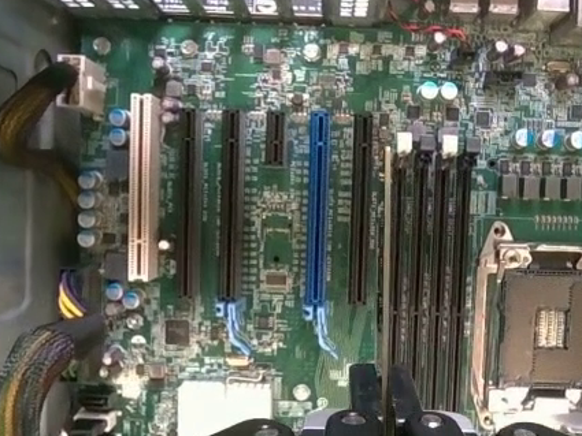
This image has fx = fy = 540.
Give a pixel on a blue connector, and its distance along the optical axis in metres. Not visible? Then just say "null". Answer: (x=318, y=205), 0.25m
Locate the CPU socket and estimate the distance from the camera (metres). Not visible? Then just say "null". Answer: (x=553, y=328), 0.25m
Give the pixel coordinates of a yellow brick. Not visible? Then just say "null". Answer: null
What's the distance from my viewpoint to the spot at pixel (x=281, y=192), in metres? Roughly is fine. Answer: 0.26
